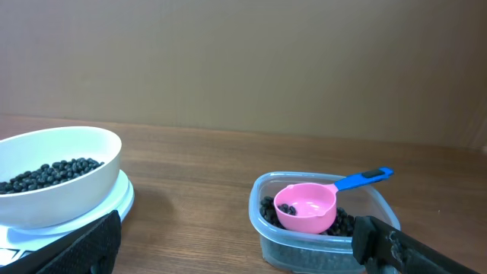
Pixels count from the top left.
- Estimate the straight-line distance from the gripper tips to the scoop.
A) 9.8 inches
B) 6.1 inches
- A)
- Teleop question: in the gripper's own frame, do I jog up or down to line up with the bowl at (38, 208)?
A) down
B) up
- A)
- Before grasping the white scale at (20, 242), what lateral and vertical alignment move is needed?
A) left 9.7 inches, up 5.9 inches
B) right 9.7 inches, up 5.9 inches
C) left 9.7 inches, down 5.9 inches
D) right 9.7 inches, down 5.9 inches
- C)
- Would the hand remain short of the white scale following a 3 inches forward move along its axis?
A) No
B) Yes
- B)
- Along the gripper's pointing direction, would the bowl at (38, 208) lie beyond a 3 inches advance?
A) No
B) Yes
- B)
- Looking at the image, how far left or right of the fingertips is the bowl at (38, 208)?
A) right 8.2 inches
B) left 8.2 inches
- B)
